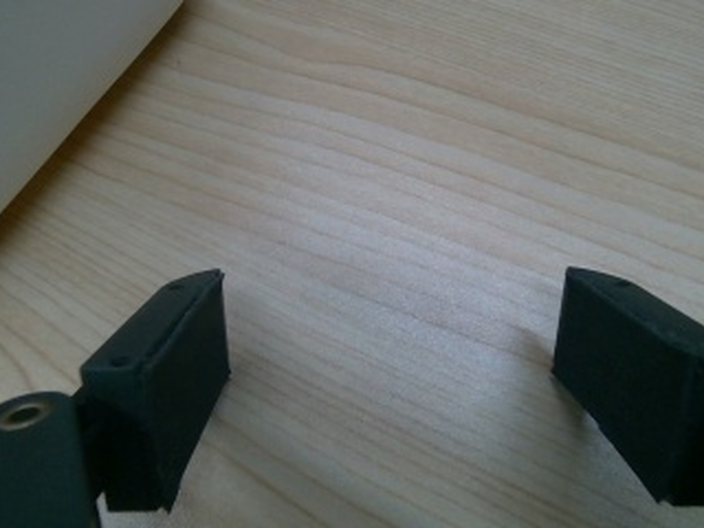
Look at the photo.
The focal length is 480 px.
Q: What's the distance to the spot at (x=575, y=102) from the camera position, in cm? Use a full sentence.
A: From the viewpoint of this photo, the spot at (x=575, y=102) is 15.8 centimeters away.
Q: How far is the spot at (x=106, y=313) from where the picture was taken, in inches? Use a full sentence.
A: The distance from the camera to the spot at (x=106, y=313) is 5.0 inches.
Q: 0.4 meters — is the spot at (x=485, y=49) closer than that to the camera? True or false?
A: True.
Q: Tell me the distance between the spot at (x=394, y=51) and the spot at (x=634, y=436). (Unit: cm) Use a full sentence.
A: A string stretched from the spot at (x=394, y=51) to the spot at (x=634, y=436) would measure 14.1 centimeters.
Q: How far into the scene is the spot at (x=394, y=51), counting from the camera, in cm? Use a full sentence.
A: The spot at (x=394, y=51) lies at roughly 16.7 centimeters from the camera.
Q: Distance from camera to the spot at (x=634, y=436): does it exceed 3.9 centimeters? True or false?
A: True.
